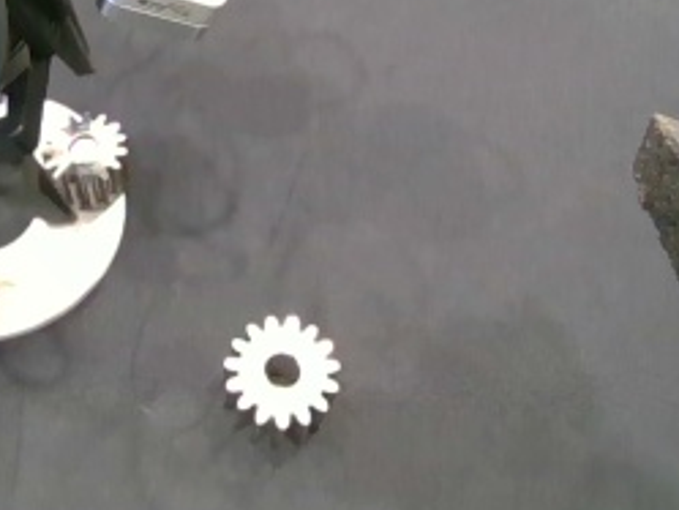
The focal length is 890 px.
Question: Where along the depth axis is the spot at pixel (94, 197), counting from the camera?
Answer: 426 millimetres

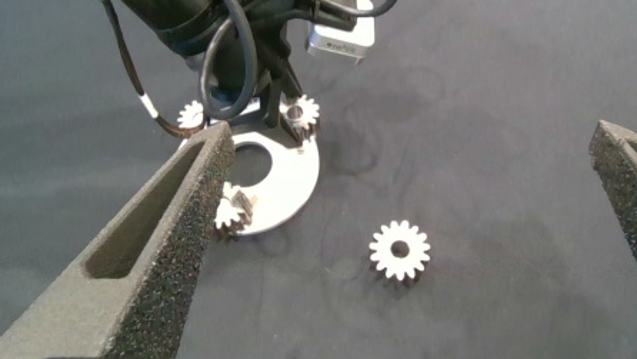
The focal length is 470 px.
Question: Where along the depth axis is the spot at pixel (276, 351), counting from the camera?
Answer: 384 millimetres

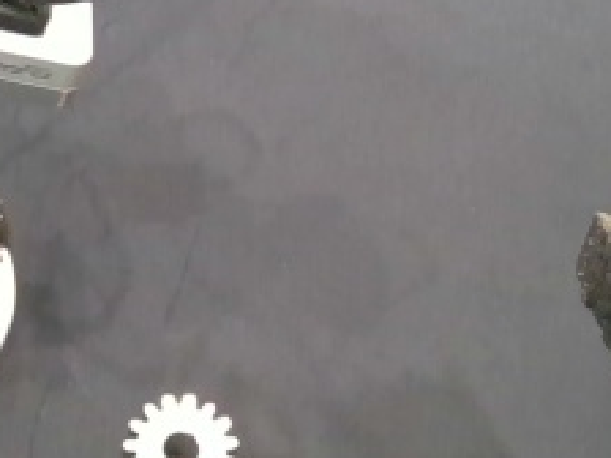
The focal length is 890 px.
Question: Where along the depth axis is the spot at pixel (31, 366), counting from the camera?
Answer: 404 millimetres

